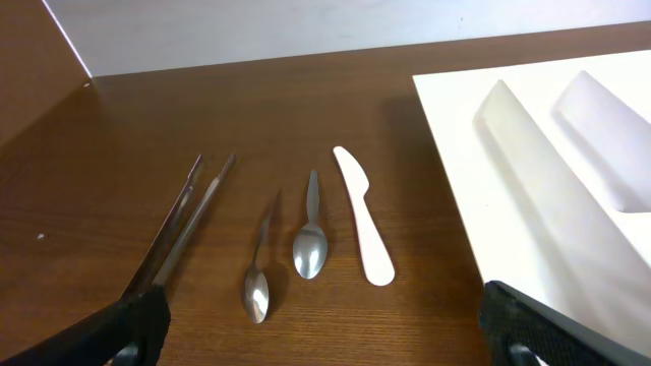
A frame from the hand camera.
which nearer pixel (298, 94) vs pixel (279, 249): pixel (279, 249)
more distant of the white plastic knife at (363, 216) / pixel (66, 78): pixel (66, 78)
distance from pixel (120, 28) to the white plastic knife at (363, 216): 57.8 centimeters
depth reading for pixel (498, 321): 8.6 centimeters
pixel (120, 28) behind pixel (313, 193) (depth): 25.5 centimeters
